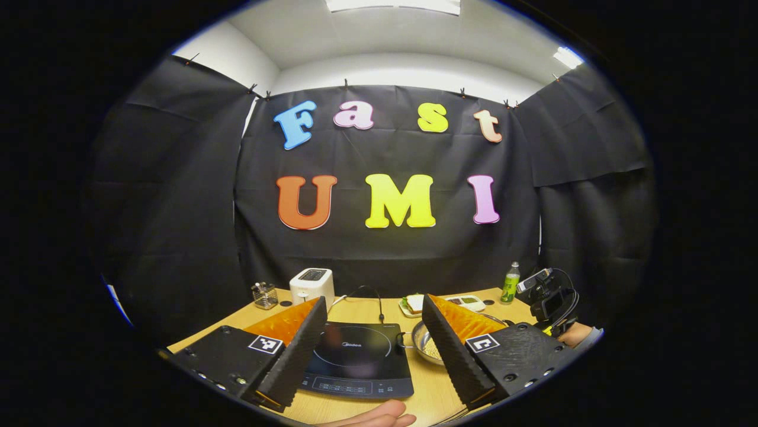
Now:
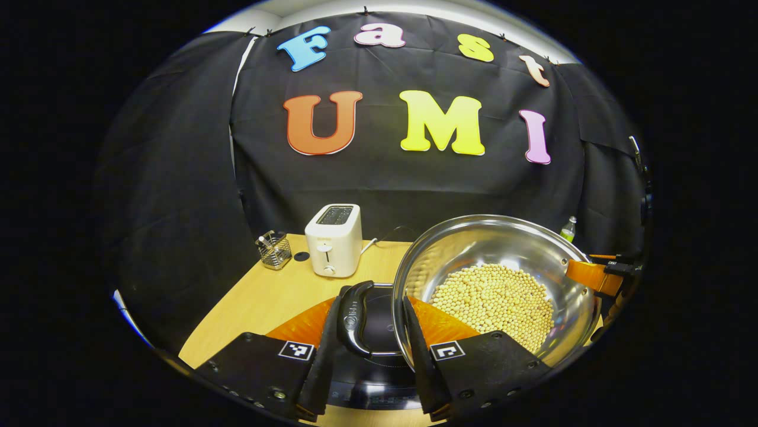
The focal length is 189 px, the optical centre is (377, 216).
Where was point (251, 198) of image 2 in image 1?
[246, 256]
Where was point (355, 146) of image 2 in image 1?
[330, 224]
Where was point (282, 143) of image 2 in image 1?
[274, 215]
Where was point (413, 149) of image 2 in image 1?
[375, 227]
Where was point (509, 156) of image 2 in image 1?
[459, 221]
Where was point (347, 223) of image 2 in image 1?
[322, 279]
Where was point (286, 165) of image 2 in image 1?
[277, 234]
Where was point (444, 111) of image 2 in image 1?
[400, 191]
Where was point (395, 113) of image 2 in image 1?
[362, 195]
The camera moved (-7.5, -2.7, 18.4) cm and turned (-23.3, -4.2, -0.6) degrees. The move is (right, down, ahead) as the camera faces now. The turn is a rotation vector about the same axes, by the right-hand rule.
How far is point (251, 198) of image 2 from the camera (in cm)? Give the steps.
Match in image 1: (246, 256)
Lens distortion: too large to triangulate
Depth ~ 67.9 cm
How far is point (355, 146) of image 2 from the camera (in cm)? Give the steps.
Match in image 1: (330, 224)
Lens distortion: too large to triangulate
Depth ~ 65.1 cm
